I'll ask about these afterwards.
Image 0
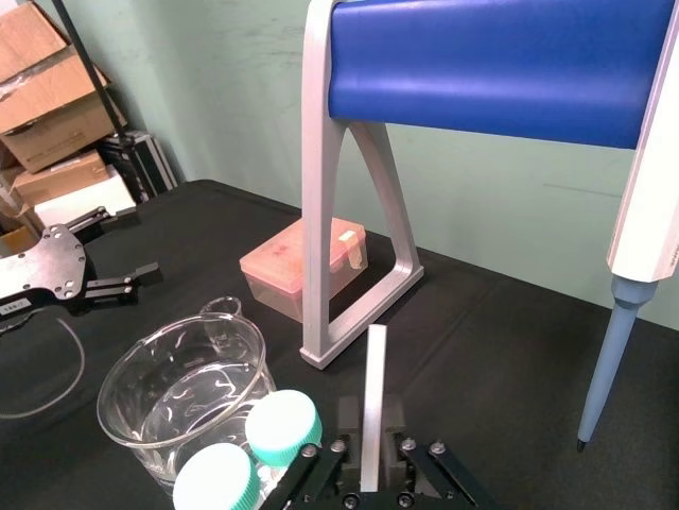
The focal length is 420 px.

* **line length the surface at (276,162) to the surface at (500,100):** 0.95 m
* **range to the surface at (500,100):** 0.21 m
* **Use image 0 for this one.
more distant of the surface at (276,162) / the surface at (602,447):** the surface at (276,162)
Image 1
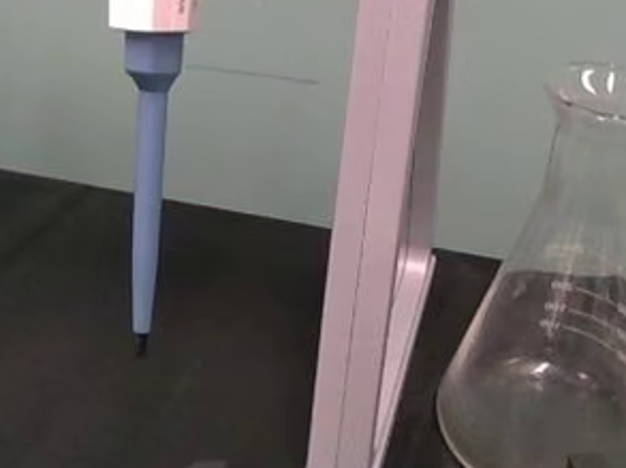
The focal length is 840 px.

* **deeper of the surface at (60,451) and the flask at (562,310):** the surface at (60,451)
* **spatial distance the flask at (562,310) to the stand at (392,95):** 0.09 m
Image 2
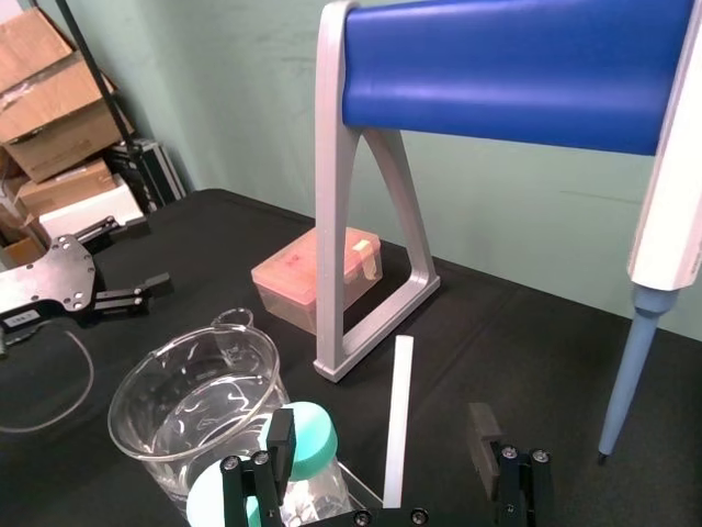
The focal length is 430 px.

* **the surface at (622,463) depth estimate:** 0.28 m
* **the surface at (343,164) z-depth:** 0.30 m
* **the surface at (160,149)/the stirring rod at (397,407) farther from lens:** the surface at (160,149)
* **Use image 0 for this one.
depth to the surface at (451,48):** 0.22 m
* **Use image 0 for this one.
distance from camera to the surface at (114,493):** 0.31 m
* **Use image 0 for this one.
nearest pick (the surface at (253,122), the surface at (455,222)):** the surface at (455,222)
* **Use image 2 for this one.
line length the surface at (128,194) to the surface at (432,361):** 1.46 m
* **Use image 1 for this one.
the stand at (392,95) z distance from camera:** 0.25 m
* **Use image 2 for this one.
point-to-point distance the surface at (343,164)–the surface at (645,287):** 0.20 m
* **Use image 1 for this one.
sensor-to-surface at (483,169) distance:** 0.70 m
